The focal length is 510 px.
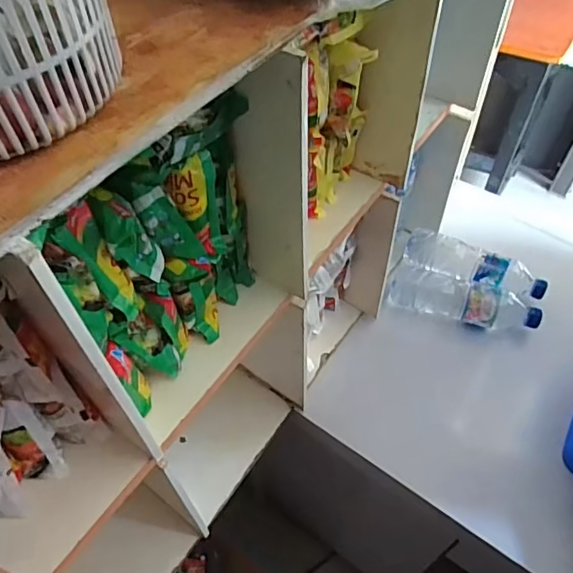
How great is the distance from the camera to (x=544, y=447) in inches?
27.37

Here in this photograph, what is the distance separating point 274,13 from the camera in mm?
337

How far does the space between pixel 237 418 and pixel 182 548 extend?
183mm

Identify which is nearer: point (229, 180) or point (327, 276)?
point (229, 180)

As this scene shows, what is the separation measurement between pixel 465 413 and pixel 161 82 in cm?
61.5

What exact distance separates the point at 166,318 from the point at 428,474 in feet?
1.46

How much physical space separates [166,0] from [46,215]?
0.21 m

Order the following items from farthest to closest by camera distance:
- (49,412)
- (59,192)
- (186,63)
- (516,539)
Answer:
1. (516,539)
2. (49,412)
3. (186,63)
4. (59,192)

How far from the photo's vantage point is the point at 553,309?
2.599 ft

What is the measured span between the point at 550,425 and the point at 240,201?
56.4 centimetres

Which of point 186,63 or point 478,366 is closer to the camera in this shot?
point 186,63

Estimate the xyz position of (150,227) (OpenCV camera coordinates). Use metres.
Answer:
(-0.103, -0.045, 0.386)

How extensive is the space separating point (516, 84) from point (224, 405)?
4.536 feet

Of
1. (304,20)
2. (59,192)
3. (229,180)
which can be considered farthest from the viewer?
(229,180)

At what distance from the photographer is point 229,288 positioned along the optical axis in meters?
0.51

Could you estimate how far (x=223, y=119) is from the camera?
0.38m

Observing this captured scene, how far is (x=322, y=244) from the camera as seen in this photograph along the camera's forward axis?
0.55 m

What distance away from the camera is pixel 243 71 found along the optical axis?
29.9 centimetres

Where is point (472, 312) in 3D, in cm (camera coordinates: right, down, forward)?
(28.4, 3.9, 77.3)

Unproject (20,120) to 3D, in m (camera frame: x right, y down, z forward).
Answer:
(-0.121, -0.075, 0.230)

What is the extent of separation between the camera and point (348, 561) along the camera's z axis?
126.7 cm

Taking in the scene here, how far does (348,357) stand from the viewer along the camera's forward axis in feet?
2.53

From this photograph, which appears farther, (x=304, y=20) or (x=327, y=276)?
(x=327, y=276)
